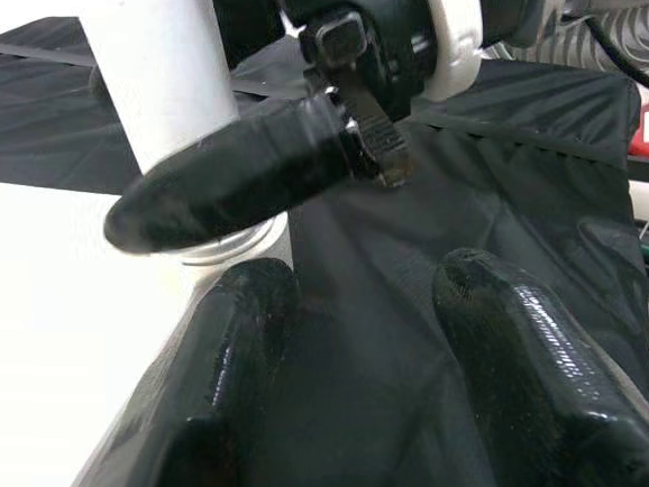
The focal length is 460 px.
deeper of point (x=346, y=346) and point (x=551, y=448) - point (x=346, y=346)
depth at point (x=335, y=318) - 17.1 cm
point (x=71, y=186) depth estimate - 23.4 cm
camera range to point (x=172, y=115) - 11.3 cm
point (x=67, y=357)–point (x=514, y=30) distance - 18.0 cm
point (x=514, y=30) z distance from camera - 12.9 cm
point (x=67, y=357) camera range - 15.9 cm
